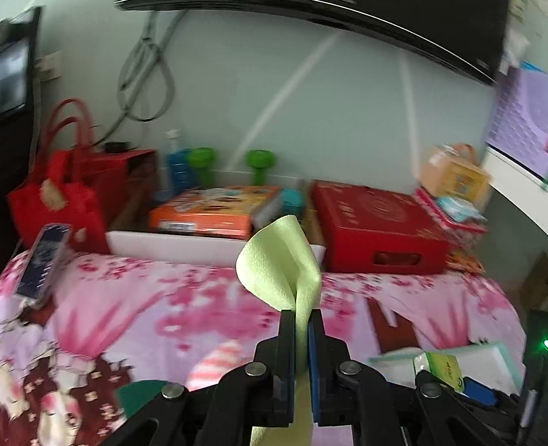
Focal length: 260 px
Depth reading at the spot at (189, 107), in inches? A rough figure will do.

24 inches

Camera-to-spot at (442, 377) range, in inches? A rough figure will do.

7 inches

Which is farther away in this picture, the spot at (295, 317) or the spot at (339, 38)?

the spot at (339, 38)

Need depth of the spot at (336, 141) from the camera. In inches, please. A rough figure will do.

27 inches

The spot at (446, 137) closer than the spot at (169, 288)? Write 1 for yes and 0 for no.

0

